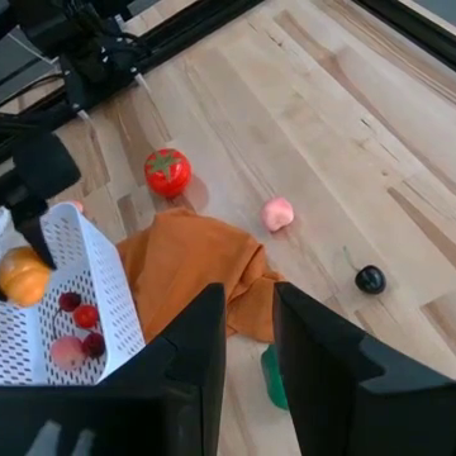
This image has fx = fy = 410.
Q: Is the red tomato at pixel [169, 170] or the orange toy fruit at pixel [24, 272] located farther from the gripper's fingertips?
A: the red tomato
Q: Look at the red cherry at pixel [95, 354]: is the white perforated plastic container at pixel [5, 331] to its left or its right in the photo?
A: left
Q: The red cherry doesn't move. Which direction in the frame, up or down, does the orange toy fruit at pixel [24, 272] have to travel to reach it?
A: down
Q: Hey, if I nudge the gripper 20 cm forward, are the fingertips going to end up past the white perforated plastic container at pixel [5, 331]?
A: nope
